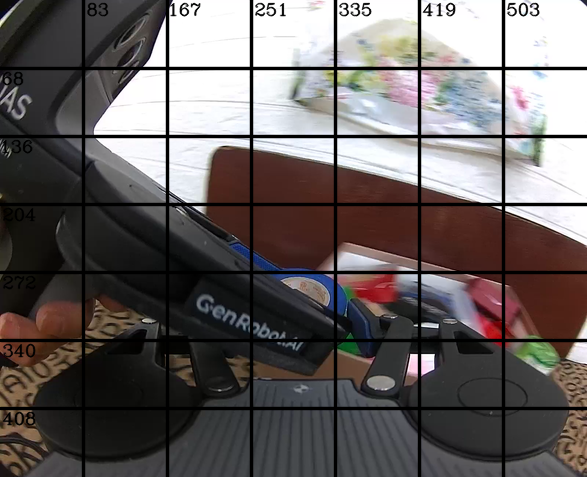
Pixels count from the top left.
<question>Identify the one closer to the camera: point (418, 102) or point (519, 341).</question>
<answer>Point (519, 341) is nearer the lens.</answer>
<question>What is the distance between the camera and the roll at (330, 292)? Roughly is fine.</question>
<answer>Maybe 7 in.</answer>
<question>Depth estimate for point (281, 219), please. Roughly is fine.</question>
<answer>Its depth is about 20 in.</answer>
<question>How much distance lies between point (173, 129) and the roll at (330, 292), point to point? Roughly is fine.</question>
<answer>23 in or so.</answer>
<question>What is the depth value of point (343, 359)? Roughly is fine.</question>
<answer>It's about 8 in away.</answer>
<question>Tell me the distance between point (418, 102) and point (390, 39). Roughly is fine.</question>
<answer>About 4 in, straight-line.</answer>
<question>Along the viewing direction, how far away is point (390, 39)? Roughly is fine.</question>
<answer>13 in, roughly.</answer>
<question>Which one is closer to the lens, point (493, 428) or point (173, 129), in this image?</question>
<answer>Point (493, 428), by the look of it.</answer>
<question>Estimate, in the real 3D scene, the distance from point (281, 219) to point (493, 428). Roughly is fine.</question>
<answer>Looks like 19 in.</answer>
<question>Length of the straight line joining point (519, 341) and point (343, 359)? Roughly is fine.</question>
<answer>About 10 in apart.</answer>
